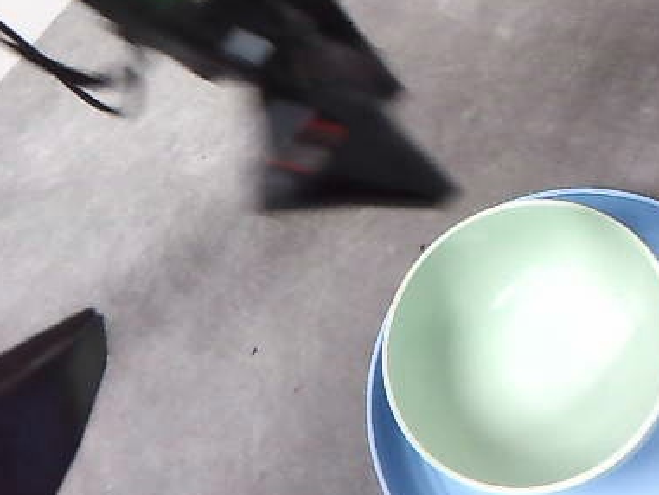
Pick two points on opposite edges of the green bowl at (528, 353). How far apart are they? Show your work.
Physical span ~ 13.1 cm
Edge pixels: (530, 201), (530, 492)
Span in the image = 492 - 201 = 291 px
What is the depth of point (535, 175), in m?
0.461
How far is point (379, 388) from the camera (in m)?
0.404
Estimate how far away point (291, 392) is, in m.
0.449
